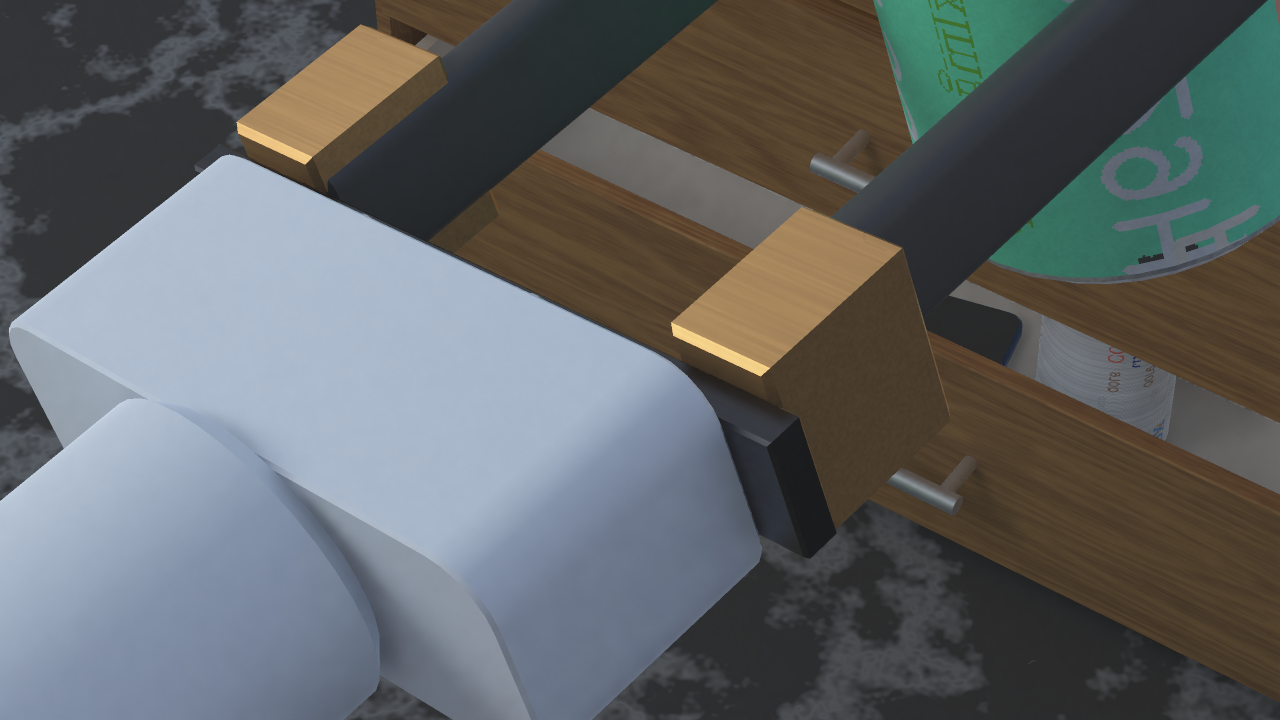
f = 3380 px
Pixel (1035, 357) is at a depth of 6 ft.
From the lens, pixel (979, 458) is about 6 ft away.
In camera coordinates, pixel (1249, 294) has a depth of 5 ft.
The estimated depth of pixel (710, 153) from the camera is 6 ft.
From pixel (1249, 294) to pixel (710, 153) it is 1 ft.
